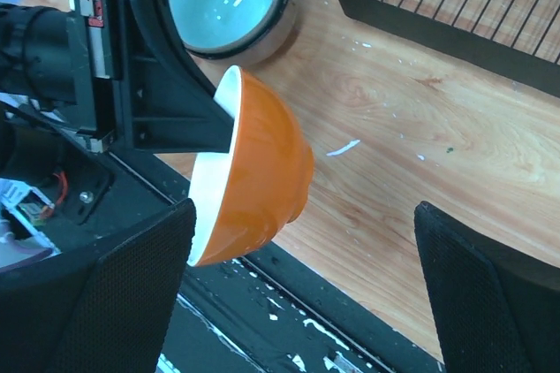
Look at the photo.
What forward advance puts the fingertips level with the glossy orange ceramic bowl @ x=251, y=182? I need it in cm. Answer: About 2.9 centimetres
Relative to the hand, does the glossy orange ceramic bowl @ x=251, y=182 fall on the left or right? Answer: Left
